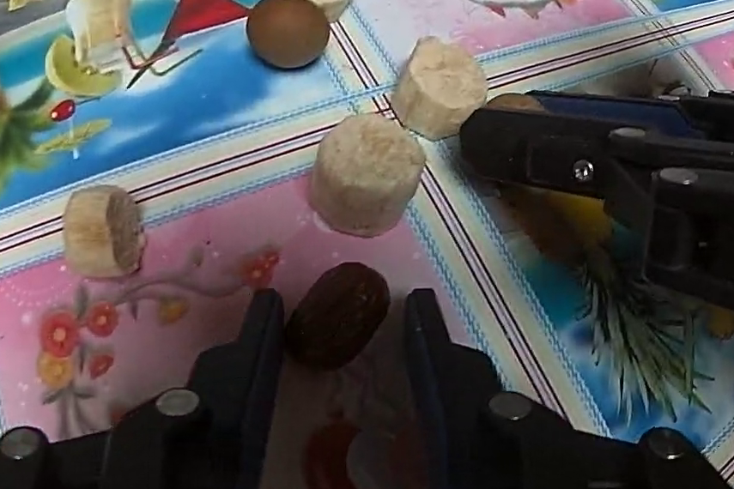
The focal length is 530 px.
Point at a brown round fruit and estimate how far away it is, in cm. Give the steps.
Position in the image: (286, 28)
Edges: (246, 32), (329, 32)
Size in the image = 329 − 246 = 83 px
Physical size ≈ 2.6 cm
Depth = focal length × physical size ÷ size in the image = 530 × 2.6 ÷ 83 = 16.6 cm
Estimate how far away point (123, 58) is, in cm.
16.9
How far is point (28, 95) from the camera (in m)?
0.159
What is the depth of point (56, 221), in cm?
13.6
